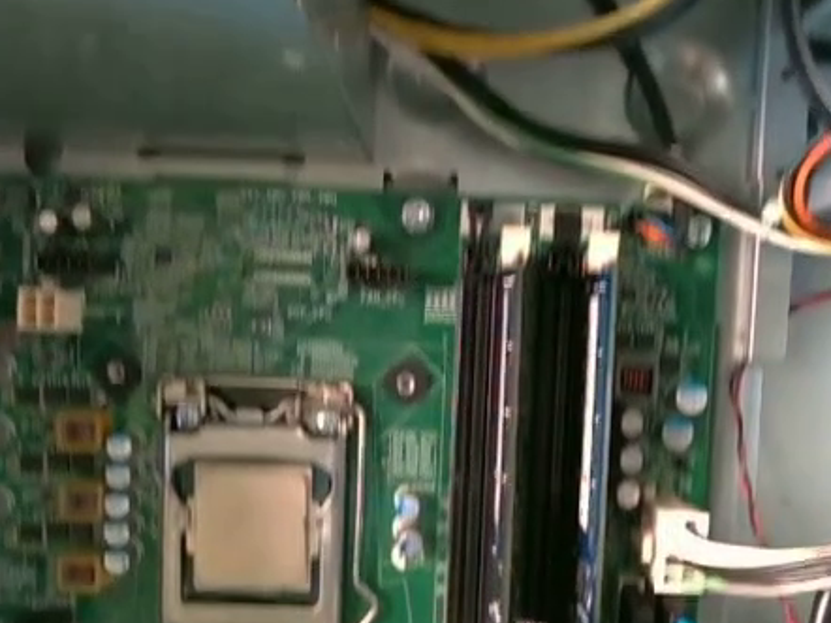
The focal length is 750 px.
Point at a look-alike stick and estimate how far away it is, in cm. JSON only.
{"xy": [583, 439], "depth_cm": 17.8}
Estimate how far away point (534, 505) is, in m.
0.19
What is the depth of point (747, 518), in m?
0.21
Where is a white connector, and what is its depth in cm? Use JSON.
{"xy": [672, 544], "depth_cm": 17.5}
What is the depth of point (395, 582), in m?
0.20
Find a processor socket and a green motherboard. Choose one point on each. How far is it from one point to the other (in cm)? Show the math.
Processor socket: pixel (249, 516), depth ≈ 19.2 cm
Green motherboard: pixel (273, 270), depth ≈ 19.4 cm
Gap across the image ≈ 6.4 cm
Depth gap = 19.4 - 19.2 = 0.2 cm
Straight-line distance = sqrt(gap across the image^2 + depth gap^2) = sqrt(6.4^2 + 0.2^2) = 6.4 cm
